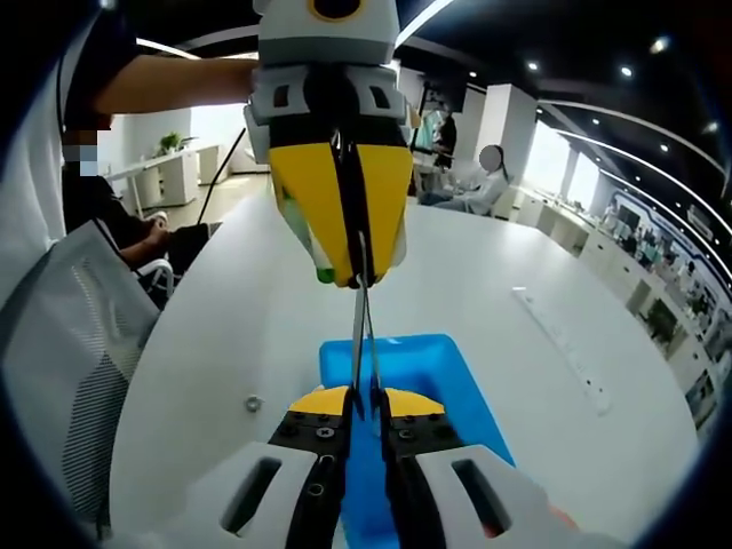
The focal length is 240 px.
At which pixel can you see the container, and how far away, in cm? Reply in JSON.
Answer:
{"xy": [418, 359], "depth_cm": 22.2}

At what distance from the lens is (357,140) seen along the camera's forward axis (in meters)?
0.09

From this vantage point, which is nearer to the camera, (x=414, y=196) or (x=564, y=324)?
(x=564, y=324)

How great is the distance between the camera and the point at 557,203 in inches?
92.09

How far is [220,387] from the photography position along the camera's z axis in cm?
18.1

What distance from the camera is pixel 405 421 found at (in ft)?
0.25

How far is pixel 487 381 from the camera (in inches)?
9.23

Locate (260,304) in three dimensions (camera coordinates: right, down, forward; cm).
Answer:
(-13.7, 3.2, 28.3)

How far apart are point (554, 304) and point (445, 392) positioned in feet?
1.21

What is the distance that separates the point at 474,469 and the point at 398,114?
139 mm

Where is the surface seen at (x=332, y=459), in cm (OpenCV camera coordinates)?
(-1.1, 5.3, 5.6)

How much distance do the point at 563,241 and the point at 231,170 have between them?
5.42 meters

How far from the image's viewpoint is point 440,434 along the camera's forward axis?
0.07 meters

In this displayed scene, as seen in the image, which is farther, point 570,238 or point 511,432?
point 570,238

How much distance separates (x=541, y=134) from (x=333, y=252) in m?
5.16

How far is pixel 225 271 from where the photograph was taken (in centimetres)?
32.5

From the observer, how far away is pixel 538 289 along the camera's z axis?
0.43 m

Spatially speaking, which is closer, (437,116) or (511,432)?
(511,432)
